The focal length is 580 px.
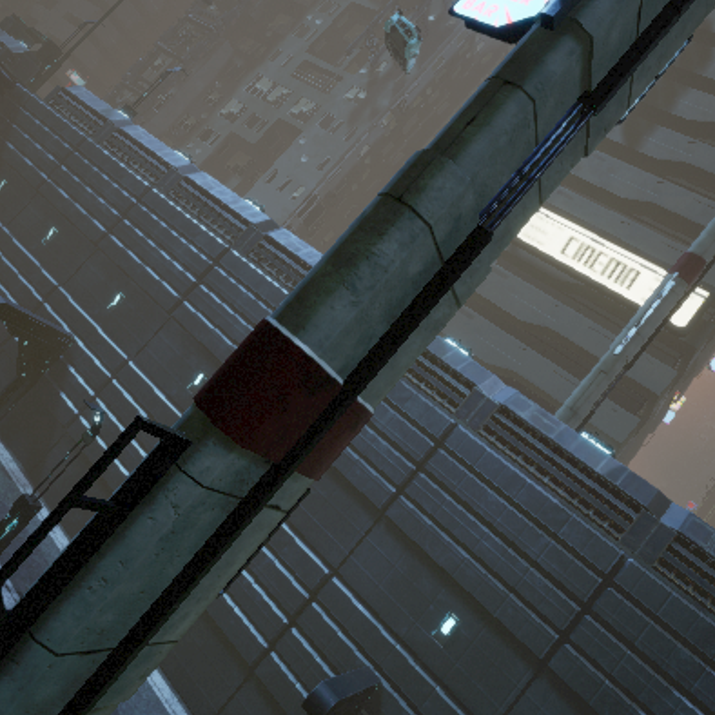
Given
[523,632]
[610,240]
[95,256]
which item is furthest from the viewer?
[610,240]

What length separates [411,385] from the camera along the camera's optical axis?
63.9 feet

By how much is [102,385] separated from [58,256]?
7.82m

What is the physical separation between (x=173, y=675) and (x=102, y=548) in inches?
609

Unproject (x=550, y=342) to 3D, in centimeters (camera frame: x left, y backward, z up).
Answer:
(-1061, -3134, 83)

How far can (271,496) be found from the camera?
21.0 feet

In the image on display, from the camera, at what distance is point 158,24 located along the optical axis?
66987mm

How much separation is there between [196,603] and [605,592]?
1223 cm

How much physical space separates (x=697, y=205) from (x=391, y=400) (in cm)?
2221

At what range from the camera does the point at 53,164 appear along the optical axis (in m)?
29.6

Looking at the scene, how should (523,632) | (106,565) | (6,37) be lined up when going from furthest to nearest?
(6,37)
(523,632)
(106,565)

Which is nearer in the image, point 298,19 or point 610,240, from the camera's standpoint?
point 610,240

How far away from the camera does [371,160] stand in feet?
150

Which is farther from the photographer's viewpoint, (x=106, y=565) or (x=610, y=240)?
(x=610, y=240)

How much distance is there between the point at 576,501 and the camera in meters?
16.5

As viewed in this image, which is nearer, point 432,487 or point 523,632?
point 523,632

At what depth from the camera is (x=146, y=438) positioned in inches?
853

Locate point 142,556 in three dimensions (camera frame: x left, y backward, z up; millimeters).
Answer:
(2021, -5553, -1882)

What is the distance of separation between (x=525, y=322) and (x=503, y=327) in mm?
1843

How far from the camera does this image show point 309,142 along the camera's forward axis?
146 feet

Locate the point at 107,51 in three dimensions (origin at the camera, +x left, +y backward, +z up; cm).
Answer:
(2711, -6503, 3338)

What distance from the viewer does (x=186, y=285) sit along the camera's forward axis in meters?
23.8

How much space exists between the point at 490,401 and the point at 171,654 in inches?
508
